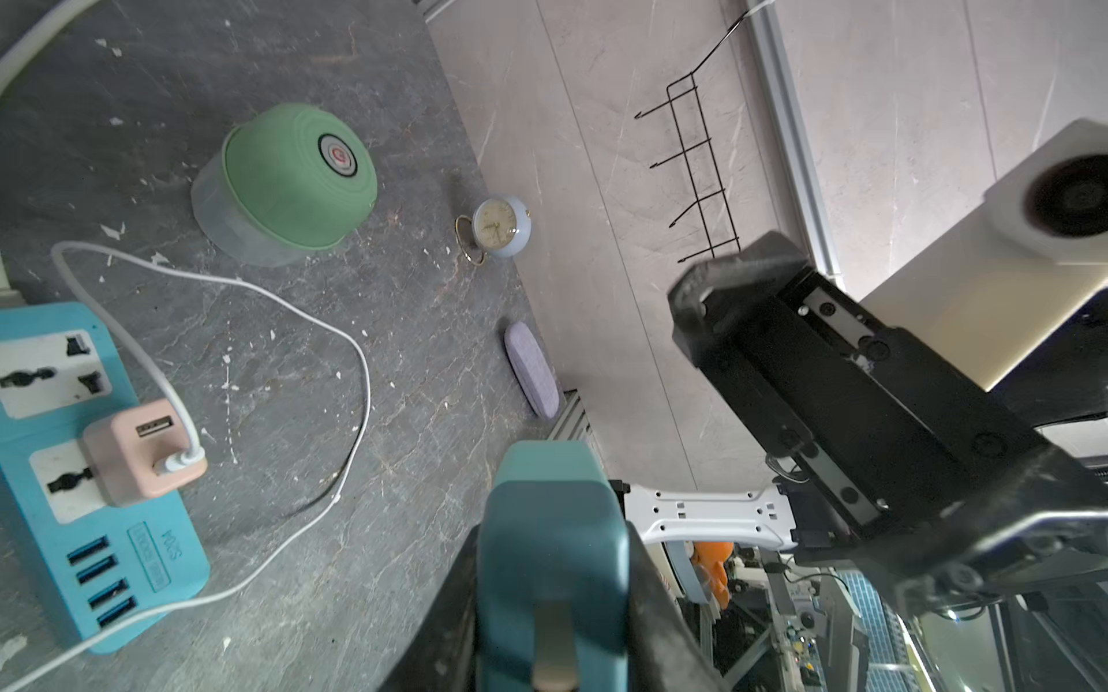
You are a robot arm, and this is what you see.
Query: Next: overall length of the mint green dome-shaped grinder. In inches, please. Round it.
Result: Roughly 5 in at its longest.
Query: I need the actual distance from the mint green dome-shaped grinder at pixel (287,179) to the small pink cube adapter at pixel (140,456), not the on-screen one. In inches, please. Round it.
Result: I get 6 in.
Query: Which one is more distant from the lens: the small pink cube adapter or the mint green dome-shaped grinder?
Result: The farther one is the mint green dome-shaped grinder.
